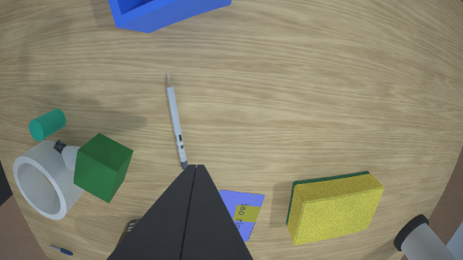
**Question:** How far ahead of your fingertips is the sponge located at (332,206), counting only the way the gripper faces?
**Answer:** 3.8 centimetres

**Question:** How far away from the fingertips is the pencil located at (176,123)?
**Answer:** 8.1 centimetres

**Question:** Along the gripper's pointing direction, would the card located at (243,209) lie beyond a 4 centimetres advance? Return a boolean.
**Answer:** true

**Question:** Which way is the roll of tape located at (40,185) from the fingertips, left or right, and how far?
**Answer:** left by 23.9 centimetres

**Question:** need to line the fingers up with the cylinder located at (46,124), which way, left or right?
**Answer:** left

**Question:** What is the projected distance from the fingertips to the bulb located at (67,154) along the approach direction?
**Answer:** 6.0 centimetres

